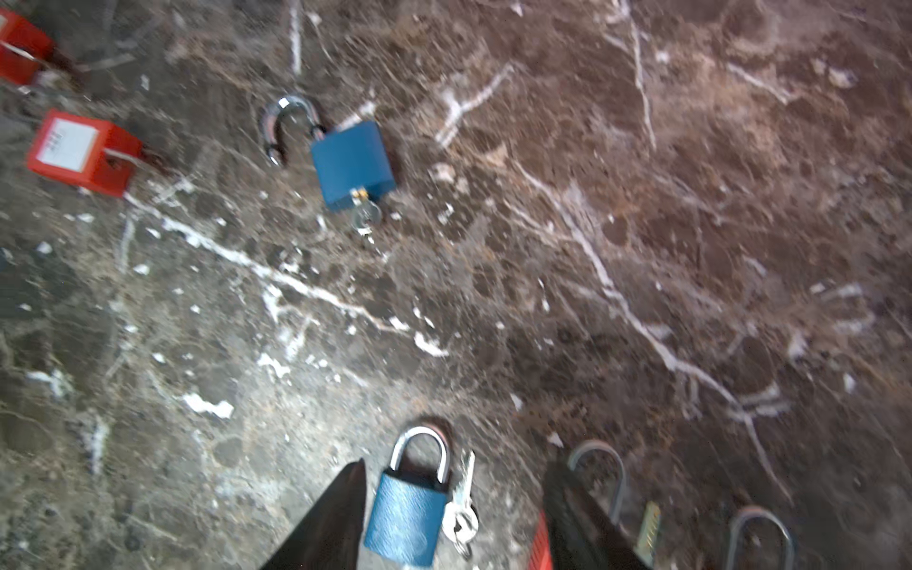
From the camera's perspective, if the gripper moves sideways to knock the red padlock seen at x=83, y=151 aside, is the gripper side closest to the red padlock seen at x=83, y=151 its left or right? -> left
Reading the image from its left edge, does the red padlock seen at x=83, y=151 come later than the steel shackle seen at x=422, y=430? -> no
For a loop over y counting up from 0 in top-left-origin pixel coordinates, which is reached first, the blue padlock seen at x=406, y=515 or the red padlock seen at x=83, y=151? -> the red padlock
